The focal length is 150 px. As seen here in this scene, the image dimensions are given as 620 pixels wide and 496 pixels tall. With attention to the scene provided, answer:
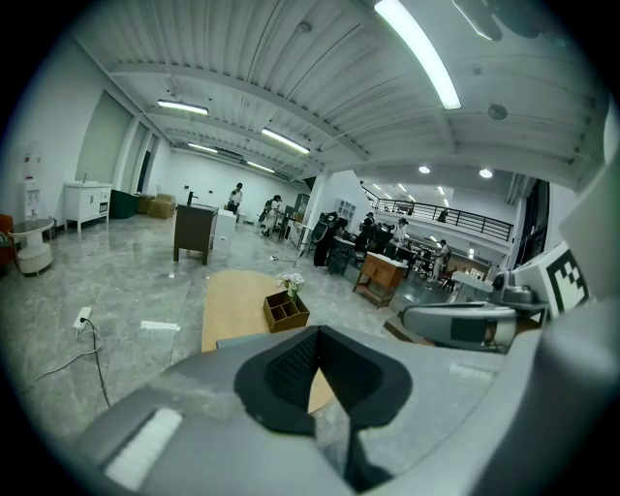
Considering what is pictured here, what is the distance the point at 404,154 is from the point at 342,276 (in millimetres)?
2593

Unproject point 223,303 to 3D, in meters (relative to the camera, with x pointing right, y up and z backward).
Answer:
(-0.440, -0.260, -0.630)

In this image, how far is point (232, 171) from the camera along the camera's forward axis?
13.996 ft

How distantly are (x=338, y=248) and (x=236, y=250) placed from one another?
200.4 centimetres

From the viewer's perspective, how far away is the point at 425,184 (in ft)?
11.868

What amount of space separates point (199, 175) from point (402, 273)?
6266 mm

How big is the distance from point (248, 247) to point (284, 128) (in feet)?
8.804

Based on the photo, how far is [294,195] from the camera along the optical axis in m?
5.284

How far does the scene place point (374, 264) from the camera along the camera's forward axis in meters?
2.150

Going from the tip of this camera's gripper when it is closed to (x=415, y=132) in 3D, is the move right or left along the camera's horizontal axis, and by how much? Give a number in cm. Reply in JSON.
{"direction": "right", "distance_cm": 146.6}

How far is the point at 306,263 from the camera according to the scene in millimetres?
3158

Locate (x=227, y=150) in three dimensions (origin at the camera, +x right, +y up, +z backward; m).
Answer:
(-2.855, 3.341, -3.896)

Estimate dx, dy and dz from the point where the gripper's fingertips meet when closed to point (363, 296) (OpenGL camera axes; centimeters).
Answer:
(83.8, -71.8, -220.5)

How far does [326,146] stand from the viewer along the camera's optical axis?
2882 mm

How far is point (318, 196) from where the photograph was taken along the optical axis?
3895mm

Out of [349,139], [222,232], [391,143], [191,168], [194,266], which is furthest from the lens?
[191,168]

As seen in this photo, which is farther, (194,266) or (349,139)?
(349,139)

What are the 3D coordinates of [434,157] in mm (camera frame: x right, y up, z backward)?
(1832, 1415, -1605)

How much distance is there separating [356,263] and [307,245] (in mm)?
1376

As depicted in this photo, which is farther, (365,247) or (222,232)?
(365,247)

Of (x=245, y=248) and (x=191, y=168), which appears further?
(x=191, y=168)

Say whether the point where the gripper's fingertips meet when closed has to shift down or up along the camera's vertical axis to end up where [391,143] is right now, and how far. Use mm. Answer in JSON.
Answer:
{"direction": "up", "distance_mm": 1905}

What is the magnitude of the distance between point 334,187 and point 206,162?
4385 mm

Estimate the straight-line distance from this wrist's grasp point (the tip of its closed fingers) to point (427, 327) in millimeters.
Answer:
96

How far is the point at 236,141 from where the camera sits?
3.518m

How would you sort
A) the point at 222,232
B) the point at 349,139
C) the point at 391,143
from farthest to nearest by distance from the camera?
the point at 222,232, the point at 349,139, the point at 391,143

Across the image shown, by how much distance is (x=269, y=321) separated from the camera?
1.960ft
